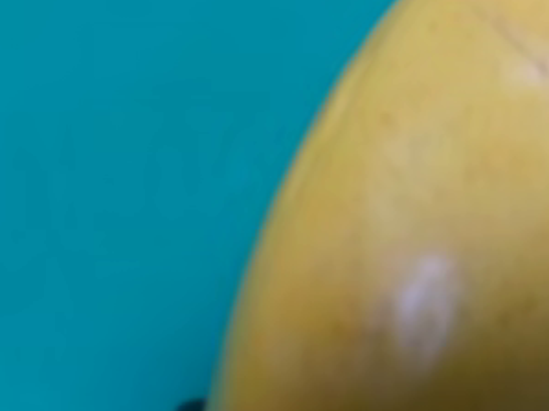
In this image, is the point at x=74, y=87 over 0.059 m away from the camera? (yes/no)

yes

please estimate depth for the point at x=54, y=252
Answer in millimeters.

126 mm

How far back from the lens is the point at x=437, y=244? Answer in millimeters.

79 mm

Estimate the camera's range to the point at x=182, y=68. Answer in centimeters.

12.5 cm

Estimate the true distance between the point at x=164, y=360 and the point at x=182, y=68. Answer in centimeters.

3.3 cm

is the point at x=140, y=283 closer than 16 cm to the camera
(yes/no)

yes

